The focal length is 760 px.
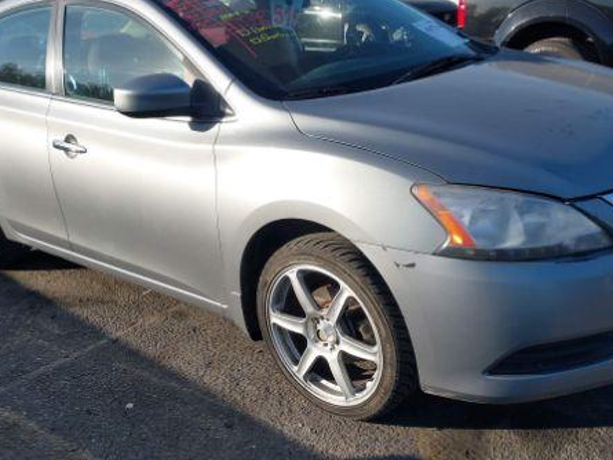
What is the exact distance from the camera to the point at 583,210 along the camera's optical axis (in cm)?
240

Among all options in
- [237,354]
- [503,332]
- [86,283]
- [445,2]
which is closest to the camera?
[503,332]

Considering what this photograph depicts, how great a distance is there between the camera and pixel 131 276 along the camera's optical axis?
3.70 metres

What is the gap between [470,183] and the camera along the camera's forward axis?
246 cm

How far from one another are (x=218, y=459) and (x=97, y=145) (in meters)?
1.59

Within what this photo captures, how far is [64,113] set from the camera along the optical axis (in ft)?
12.3

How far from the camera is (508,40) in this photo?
22.4 feet

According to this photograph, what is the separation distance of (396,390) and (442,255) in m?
0.59

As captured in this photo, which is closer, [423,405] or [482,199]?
[482,199]

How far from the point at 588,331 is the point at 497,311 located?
307mm

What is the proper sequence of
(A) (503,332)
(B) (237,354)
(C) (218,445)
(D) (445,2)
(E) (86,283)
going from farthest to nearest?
(D) (445,2) → (E) (86,283) → (B) (237,354) → (C) (218,445) → (A) (503,332)

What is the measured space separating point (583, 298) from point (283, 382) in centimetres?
143

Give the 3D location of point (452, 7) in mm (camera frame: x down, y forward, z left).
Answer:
(-3121, 10744, -2053)

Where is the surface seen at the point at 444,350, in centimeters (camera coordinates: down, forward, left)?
(40, 251, -46)

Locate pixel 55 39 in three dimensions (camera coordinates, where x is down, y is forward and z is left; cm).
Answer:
(-97, 391, 127)

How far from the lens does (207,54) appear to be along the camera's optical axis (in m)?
3.17

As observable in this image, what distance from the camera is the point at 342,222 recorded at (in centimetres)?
263

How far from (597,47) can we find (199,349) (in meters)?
4.60

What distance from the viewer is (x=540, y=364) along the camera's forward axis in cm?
249

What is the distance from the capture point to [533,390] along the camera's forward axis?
2479 millimetres

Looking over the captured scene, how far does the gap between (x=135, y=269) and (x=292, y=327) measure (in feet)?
3.29

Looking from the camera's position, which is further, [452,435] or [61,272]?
[61,272]
